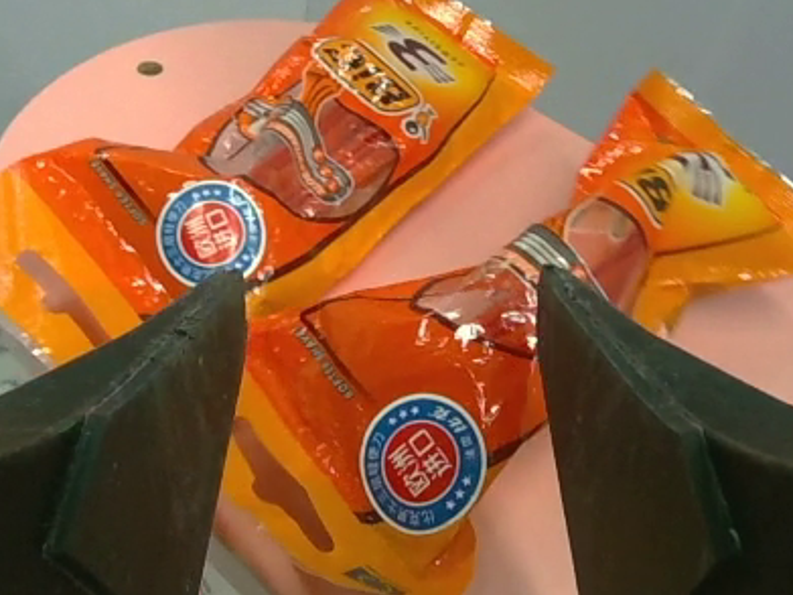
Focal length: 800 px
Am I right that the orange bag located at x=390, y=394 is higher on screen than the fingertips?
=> no
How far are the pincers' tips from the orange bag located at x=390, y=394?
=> 2.1 cm
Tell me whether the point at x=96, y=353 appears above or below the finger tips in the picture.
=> below
